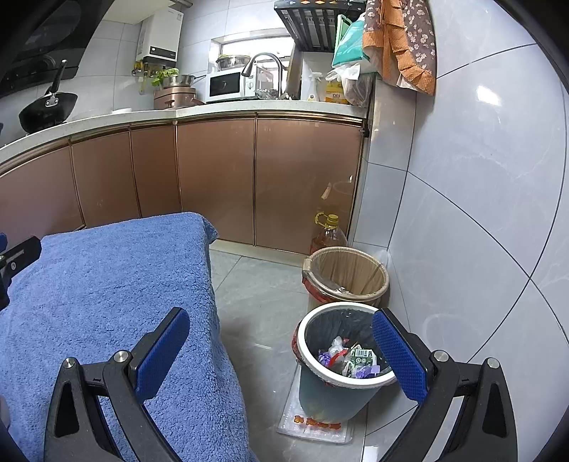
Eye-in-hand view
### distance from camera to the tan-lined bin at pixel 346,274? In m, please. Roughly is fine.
0.81 meters

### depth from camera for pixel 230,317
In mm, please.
816 millimeters

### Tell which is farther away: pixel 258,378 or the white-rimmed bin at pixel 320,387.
pixel 258,378

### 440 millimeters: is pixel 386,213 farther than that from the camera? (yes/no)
yes

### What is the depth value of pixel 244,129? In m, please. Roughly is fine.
0.84 meters

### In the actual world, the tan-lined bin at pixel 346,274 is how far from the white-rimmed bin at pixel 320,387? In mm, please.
504 millimeters

